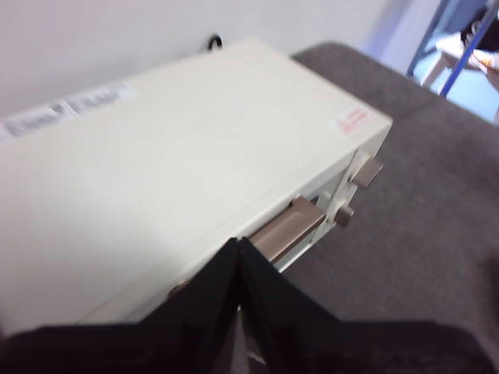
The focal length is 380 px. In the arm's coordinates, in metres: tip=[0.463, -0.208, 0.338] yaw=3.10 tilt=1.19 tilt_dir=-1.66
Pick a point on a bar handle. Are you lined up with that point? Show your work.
Bar handle: at (287, 233)
Where the gripper would land if it went straight down: below the image
Error right in the image ≈ 0.049 m
Error up in the image ≈ 0.109 m
Image right, in the arm's axes = (cos(yaw), sin(yaw)) = (cos(3.10), sin(3.10)) = (-0.999, 0.042)
Image up, in the arm's axes = (-sin(yaw), cos(yaw)) = (-0.042, -0.999)
Move = error right × image right + error up × image up = 0.049 × (-0.999, 0.042) + 0.109 × (-0.042, -0.999) = (-0.054, -0.107) m
Target = tip + move = (0.463, -0.208) + (-0.054, -0.107) = (0.409, -0.315) m
Distance to move = √((-0.054)² + (-0.107)²) = 0.120 m
Lined up (within 0.02 m)? 0.120 ≥ 0.02, so no
